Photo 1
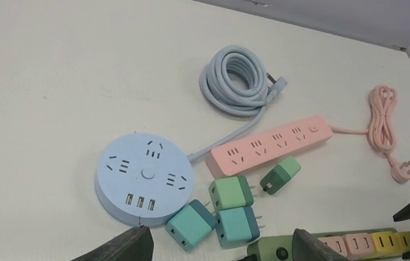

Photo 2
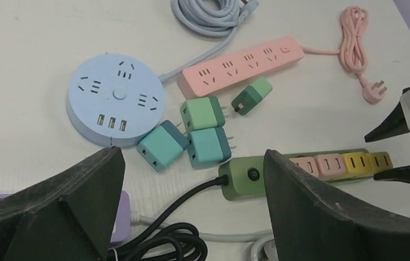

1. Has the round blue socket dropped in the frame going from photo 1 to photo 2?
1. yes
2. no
2
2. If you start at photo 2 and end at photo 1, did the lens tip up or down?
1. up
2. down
1
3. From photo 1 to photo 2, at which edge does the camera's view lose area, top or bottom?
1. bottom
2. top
2
